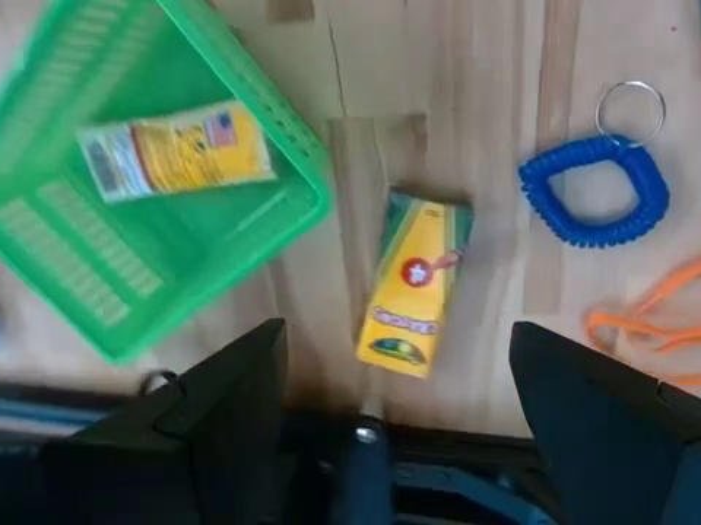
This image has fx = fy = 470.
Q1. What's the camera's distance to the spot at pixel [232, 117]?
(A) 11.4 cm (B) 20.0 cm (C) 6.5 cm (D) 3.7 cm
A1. B

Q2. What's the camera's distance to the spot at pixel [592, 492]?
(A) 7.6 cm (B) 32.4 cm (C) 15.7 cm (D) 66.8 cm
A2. A

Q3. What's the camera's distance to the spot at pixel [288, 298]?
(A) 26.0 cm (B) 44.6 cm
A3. A

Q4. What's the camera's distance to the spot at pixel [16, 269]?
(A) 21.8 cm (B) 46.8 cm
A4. A

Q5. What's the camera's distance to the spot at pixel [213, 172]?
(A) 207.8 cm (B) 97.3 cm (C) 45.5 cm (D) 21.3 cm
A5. D

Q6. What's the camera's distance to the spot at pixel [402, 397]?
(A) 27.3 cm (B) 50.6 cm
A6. A

